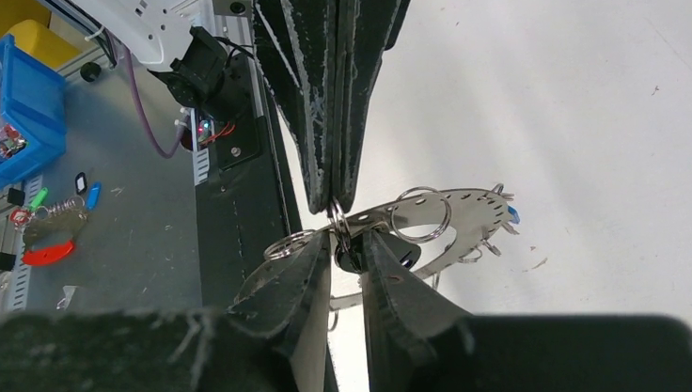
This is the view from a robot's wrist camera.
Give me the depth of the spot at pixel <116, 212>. 639 mm
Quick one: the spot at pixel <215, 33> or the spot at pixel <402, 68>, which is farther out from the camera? the spot at pixel <215, 33>
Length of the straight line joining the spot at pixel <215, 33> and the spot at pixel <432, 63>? 403 mm
